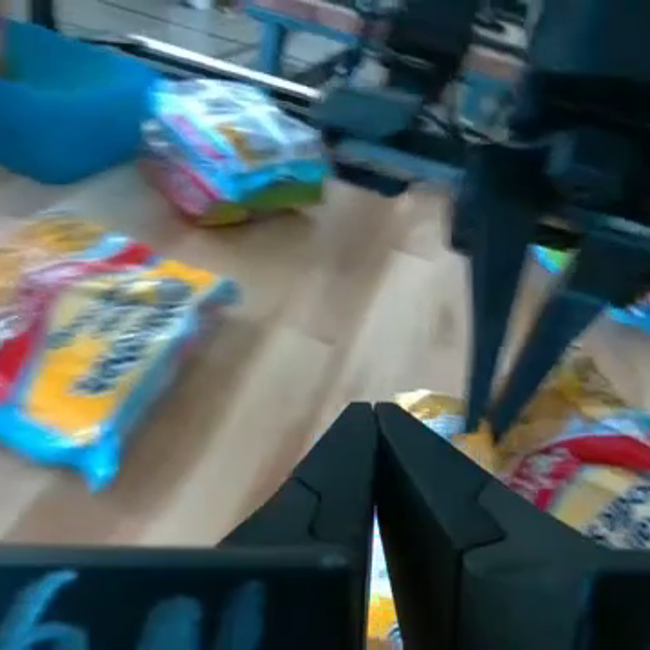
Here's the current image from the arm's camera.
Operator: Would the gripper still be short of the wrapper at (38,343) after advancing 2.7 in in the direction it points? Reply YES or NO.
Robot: YES
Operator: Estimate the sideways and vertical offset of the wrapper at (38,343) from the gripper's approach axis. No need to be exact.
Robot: It's 13 cm left and 3 cm down in the gripper's frame.
